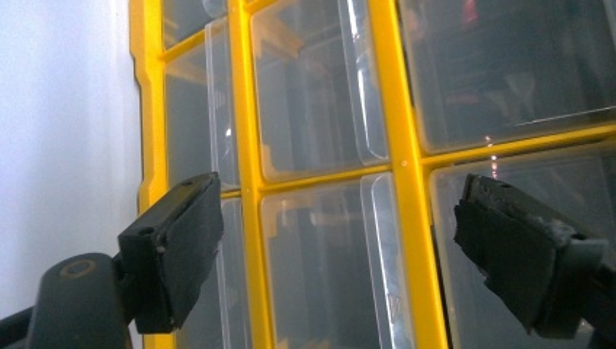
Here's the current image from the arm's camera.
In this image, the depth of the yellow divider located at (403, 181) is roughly 14.5 centimetres.
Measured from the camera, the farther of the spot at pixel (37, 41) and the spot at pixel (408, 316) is the spot at pixel (37, 41).
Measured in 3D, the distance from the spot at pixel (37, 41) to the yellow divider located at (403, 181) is 25.0 centimetres.
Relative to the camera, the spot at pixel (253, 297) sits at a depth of 18.3 centimetres.
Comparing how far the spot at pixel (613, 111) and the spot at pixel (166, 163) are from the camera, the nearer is the spot at pixel (613, 111).
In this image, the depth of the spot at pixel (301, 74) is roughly 18.6 centimetres.
